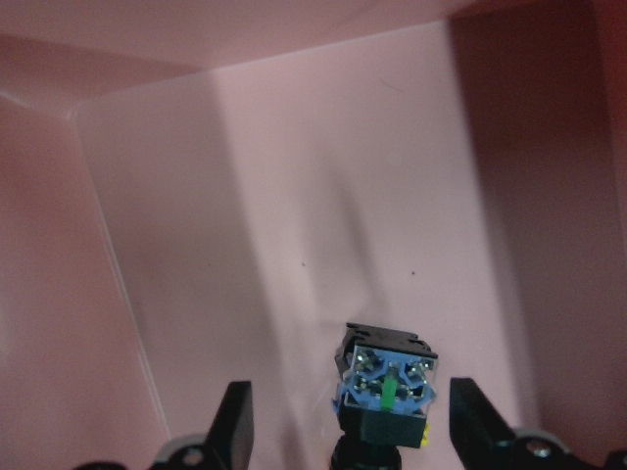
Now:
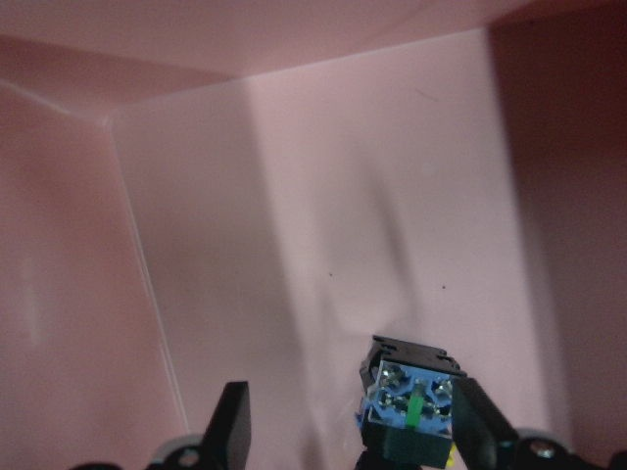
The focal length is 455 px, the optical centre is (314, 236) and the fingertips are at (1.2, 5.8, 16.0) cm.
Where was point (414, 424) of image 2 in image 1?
[388, 406]
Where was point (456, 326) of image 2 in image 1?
[425, 311]
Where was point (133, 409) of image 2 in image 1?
[112, 409]
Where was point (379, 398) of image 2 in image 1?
[354, 382]
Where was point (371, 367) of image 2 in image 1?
[346, 353]
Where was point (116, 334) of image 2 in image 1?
[89, 333]
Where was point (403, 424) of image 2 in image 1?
[378, 407]
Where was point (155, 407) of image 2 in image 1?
[133, 406]
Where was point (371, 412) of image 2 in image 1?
[347, 397]
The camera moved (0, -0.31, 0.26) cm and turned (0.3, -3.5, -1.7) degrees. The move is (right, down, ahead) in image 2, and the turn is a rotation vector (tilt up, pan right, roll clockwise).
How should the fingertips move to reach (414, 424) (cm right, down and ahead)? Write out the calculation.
Same point in image 1: (388, 406)
Lens distortion: small
With the camera's turn undone = (388, 406) rotated by (-0.3, 3.5, 1.7) degrees = (412, 413)
Shift in y = 413 − 424 = -11 px
Pixels from centre = 413 − 236 = 177 px
Depth = (focal length × move down − pixels from centre × move ahead) ÷ shift = (455 × (-0.31) − 177 × 0.26) ÷ (-11) = (-141.05 − 46.02) ÷ (-11) = -187.07 ÷ (-11) = 17.0 cm
Right of the camera = (x − centre x) × depth ÷ focal length = (414 − 314) × 17.0 ÷ 455 = 3.7 cm
Down from the camera = (y − centre y) × depth ÷ focal length = (424 − 236) × 17.0 ÷ 455 = 7.0 cm
From the fingertips = (right, down, depth) − fingertips = (3.7, 7.0, 17.0) − (1.2, 5.8, 16.0) = (2.5, 1.2, 1.0) cm
Would the fingertips close on that exact spot? maybe
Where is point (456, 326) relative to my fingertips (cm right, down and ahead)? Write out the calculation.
Same point in image 1: (425, 311)
Lens distortion: small
With the camera's turn undone = (425, 311) rotated by (-0.3, 3.5, 1.7) degrees = (453, 318)
Shift in y = 318 − 326 = -8 px, too small to triangulate
Depth ≈ 19.4 cm
Right of the camera = (x − centre x) × depth ÷ focal length = (456 − 314) × 19.4 ÷ 455 = 6.1 cm
Down from the camera = (y − centre y) × depth ÷ focal length = (326 − 236) × 19.4 ÷ 455 = 3.8 cm
From the fingertips = (right, down, depth) − fingertips = (6.1, 3.8, 19.4) − (1.2, 5.8, 16.0) = (4.9, -2.0, 3.4) cm
Would the fingertips close on that exact spot? no
